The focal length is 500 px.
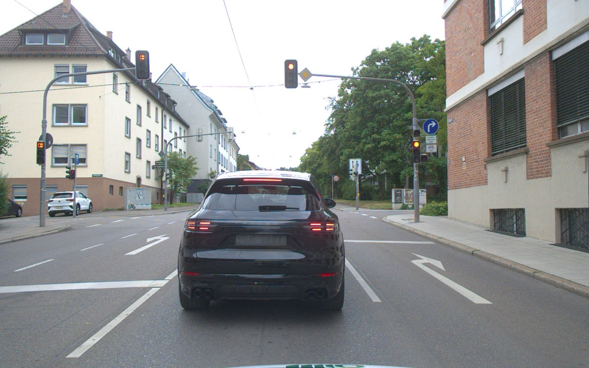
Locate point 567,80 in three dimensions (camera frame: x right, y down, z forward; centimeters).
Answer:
(643, -231, 1189)

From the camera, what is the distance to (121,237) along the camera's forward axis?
15.7 metres

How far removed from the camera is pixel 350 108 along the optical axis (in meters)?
53.0

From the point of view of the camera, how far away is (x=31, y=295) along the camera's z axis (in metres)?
7.05

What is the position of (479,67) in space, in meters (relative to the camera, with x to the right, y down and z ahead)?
(6.13, -3.66, 16.81)

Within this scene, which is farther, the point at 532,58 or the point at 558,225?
the point at 532,58

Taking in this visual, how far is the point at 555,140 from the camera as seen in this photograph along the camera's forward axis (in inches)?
469

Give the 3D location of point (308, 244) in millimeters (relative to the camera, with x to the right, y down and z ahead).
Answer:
(96, 654, 5368)

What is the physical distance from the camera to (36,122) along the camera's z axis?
1451 inches

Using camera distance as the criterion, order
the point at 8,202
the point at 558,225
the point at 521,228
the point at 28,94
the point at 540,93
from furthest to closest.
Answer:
the point at 28,94 > the point at 8,202 > the point at 521,228 > the point at 540,93 > the point at 558,225

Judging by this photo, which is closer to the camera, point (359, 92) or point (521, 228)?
point (521, 228)

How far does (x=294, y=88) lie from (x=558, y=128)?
990cm

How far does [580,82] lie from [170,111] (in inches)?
1983

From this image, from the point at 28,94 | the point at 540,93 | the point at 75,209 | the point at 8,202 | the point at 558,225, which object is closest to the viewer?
the point at 558,225

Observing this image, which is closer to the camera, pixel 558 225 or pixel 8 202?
pixel 558 225

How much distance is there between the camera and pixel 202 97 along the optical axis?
70.2 m

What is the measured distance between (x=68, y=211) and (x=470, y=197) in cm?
2547

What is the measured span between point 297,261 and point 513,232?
11131 mm

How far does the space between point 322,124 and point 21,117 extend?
35.6 meters

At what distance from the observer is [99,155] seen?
36.9 m

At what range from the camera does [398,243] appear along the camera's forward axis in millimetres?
13523

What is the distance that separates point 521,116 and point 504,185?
2.04 meters

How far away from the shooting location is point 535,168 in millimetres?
13168
